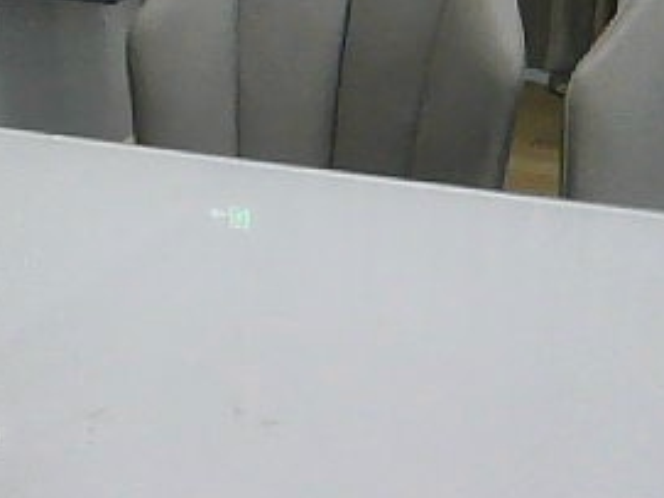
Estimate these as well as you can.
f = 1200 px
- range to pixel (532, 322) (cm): 74.7
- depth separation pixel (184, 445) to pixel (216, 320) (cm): 13.7
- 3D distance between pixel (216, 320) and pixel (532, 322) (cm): 19.5
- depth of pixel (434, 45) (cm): 140.0
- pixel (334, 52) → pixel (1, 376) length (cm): 90.1
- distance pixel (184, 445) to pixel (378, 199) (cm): 38.5
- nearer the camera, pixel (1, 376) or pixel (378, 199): pixel (1, 376)
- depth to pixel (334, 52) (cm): 149.0
